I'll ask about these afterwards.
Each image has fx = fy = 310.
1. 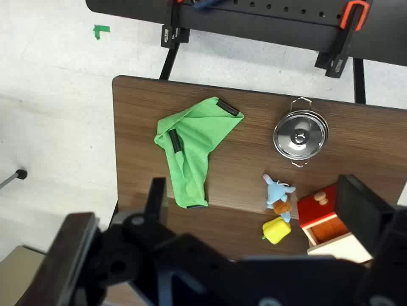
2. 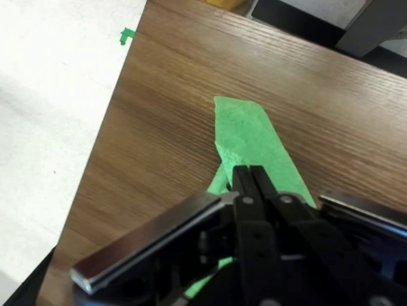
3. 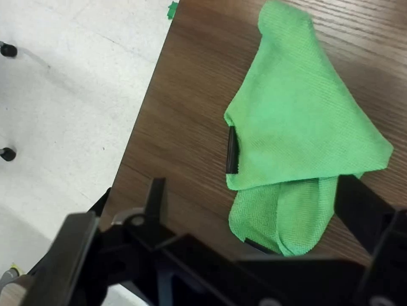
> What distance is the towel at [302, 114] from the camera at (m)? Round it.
around 0.28 metres
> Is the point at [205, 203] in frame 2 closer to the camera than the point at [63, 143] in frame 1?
yes
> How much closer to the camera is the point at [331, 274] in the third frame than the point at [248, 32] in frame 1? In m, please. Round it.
0.42 metres
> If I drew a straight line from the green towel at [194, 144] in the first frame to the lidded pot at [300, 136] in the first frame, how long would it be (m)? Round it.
around 0.22 metres
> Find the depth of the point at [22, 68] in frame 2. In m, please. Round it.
around 1.17 metres
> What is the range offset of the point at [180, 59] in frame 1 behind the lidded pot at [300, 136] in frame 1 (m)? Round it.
around 0.71 metres
